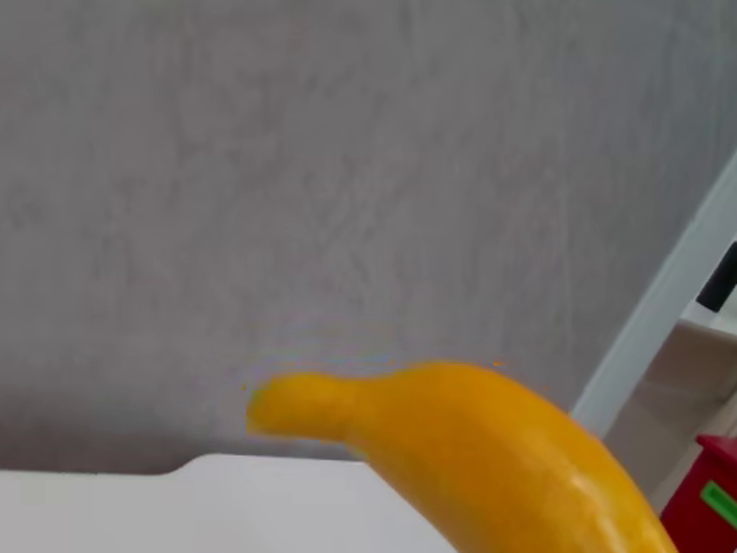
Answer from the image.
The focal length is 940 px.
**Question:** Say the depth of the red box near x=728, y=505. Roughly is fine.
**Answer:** 157 centimeters.

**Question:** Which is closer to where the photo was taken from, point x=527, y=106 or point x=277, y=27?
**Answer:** Point x=277, y=27 is closer to the camera.

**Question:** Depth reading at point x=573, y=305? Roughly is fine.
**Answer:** Somewhere near 70 centimeters.

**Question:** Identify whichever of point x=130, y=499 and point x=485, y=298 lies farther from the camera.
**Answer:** Looks like point x=485, y=298.

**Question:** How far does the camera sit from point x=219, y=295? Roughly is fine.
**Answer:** I'd estimate 54 centimeters.

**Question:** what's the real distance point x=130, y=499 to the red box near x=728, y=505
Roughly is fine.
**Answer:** ~131 centimeters

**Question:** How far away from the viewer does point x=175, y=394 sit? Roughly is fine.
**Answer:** The depth is 57 centimeters.

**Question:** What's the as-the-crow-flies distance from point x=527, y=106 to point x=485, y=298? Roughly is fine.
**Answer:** I get 15 centimeters.

